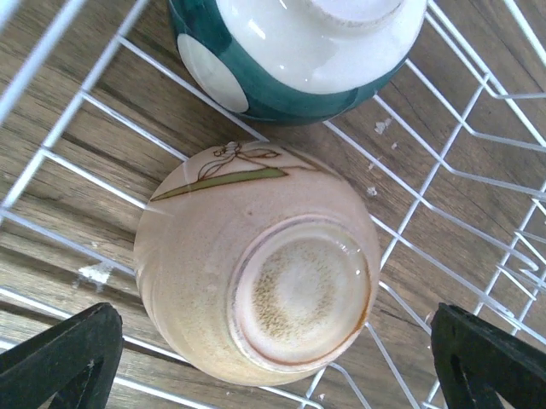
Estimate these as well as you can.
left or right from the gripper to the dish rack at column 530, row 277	Right.
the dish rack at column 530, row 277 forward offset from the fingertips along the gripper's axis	19.1 cm.
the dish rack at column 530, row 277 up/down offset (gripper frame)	Down: 12.8 cm.
